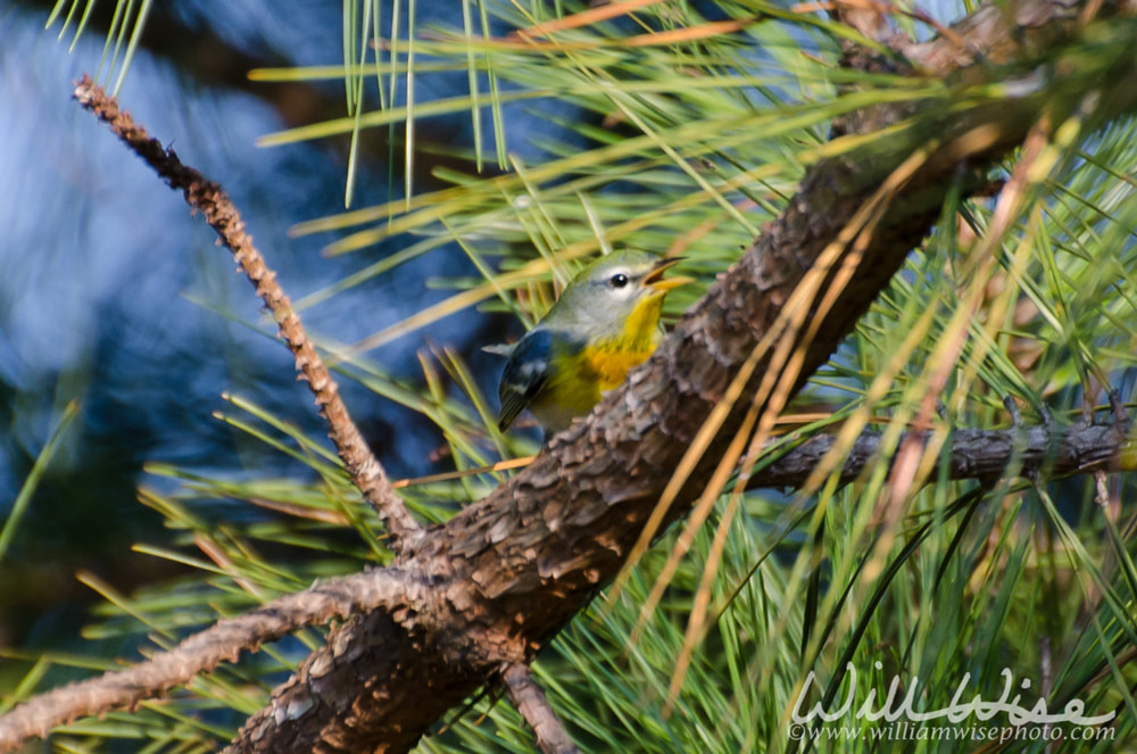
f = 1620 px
viewer distance to the small bird: 17.3 inches
